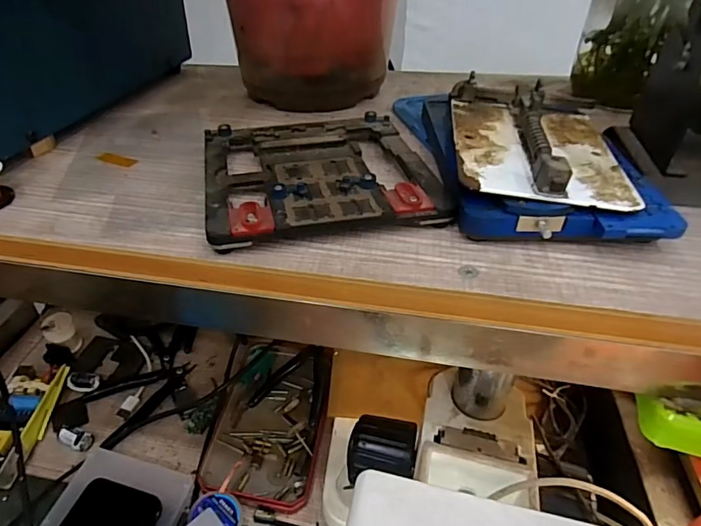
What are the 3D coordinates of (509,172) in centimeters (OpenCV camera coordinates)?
(7.4, -4.3, 23.4)

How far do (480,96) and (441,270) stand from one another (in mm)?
146

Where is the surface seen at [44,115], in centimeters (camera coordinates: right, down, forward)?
(-19.6, -9.4, 28.4)

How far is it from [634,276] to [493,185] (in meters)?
0.069

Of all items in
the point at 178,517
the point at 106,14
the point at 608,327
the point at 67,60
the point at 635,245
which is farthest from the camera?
the point at 178,517

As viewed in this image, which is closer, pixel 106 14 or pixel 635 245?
pixel 635 245

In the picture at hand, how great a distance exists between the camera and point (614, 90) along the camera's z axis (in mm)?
356

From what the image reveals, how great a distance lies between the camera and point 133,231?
0.745 ft

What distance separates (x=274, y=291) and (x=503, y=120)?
0.554 ft

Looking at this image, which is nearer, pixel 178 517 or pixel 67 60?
pixel 67 60

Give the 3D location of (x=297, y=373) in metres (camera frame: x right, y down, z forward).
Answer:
(-0.061, 0.123, 0.521)

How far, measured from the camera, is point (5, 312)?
0.533 meters

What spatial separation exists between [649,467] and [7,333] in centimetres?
65.6

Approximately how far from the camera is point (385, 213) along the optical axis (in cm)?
22.6

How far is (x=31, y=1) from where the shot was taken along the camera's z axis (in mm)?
265

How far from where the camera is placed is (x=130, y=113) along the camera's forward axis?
0.344 m

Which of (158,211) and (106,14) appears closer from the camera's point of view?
(158,211)

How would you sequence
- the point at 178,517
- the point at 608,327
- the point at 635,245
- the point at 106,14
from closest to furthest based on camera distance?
1. the point at 608,327
2. the point at 635,245
3. the point at 106,14
4. the point at 178,517

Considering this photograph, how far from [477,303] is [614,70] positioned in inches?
9.83

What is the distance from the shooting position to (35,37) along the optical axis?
0.270 meters

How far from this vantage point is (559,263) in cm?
21.9

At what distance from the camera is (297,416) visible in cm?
49.1

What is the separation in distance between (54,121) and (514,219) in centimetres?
28.5
